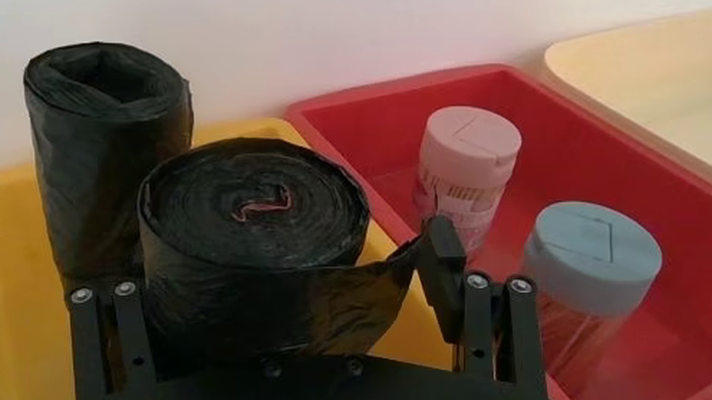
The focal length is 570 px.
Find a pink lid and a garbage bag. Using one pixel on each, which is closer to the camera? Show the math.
Pink lid: pixel (472, 144), depth ≈ 30.3 cm
Garbage bag: pixel (108, 106), depth ≈ 15.8 cm
Comparison: 15.8 < 30.3
Answer: garbage bag
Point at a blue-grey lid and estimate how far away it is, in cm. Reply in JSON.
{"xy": [593, 258], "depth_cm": 23.3}
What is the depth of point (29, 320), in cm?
28.6
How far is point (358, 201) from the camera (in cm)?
13.8
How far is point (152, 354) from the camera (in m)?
0.131
